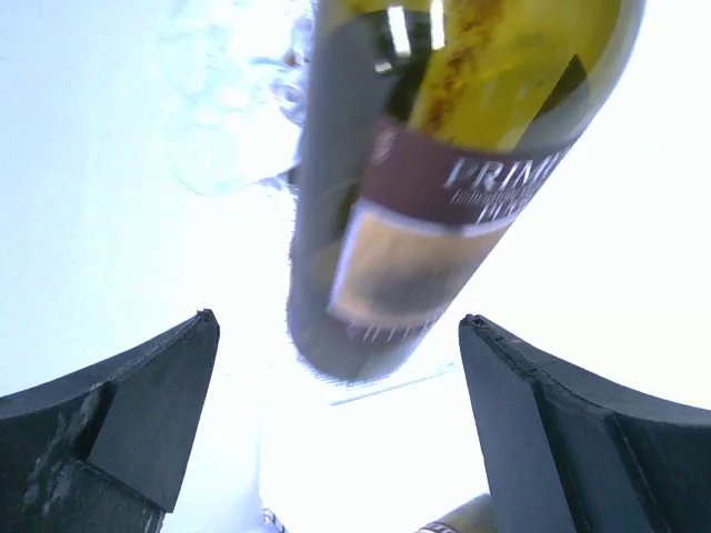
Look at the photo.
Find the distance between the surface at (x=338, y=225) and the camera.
roughly 11.9 cm
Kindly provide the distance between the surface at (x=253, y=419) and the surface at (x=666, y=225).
roughly 60.4 cm
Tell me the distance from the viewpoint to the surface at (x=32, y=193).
roughly 45.9 cm
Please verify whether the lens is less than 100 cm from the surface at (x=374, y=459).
yes
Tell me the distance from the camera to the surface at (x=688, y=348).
roughly 25.7 cm
